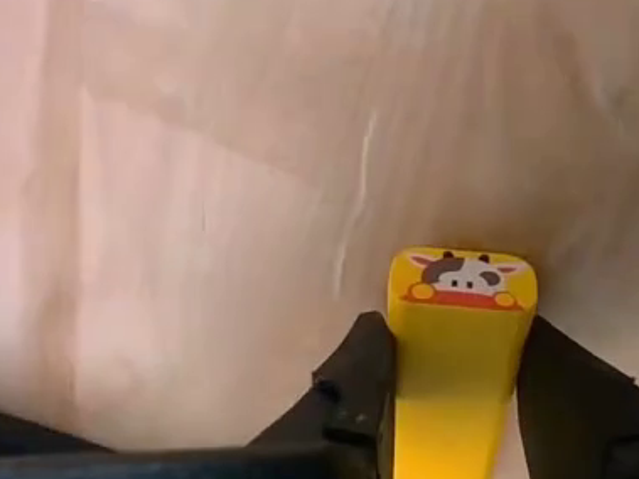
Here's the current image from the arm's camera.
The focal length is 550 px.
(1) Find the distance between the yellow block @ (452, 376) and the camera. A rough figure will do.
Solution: Approx. 9 cm
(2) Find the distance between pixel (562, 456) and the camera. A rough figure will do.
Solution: Approx. 8 cm
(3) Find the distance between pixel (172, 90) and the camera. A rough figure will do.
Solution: Approx. 10 cm
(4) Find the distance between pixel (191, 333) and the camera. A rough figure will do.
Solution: Approx. 13 cm
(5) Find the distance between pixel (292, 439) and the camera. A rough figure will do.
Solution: Approx. 6 cm
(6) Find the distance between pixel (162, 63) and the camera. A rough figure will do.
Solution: Approx. 9 cm
